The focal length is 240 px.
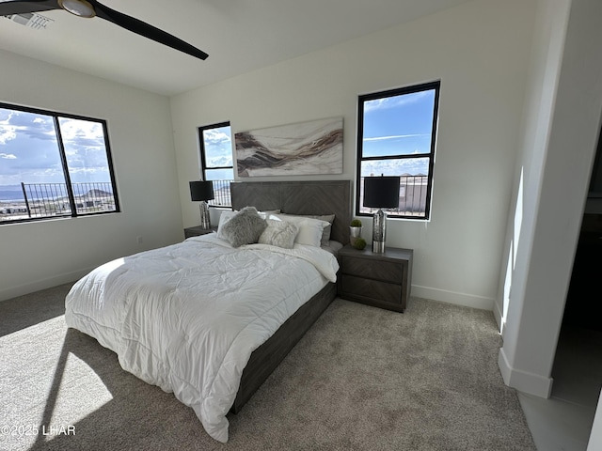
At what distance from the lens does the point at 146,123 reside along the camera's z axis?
4.16 m

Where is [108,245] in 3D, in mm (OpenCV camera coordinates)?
(-3078, 324, 3863)

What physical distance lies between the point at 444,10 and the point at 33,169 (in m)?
5.12

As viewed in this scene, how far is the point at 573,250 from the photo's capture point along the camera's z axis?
1.37 meters

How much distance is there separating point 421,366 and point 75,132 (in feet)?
16.7

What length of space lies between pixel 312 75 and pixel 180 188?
329 cm

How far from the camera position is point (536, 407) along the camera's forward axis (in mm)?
1463

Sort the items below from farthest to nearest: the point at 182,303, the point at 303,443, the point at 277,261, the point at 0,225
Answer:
1. the point at 0,225
2. the point at 277,261
3. the point at 182,303
4. the point at 303,443

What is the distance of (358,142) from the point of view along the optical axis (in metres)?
2.96

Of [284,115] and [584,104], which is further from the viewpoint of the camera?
[284,115]

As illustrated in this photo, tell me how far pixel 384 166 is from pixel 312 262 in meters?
1.49

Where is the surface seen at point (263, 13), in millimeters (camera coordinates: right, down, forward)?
(-351, -2006, 2283)

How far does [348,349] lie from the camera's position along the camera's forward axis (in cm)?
199

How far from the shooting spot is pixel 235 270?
209cm

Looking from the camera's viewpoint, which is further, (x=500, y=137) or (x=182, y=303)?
(x=500, y=137)

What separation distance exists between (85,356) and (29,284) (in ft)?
7.05

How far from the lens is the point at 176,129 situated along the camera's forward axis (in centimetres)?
453

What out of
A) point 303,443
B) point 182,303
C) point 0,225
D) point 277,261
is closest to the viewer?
point 303,443

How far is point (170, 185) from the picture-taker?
183 inches

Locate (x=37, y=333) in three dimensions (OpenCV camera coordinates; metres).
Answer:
(-2.48, 1.01, 2.27)

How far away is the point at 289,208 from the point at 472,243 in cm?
221

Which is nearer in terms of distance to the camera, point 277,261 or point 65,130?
point 277,261

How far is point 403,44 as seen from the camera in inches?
99.3
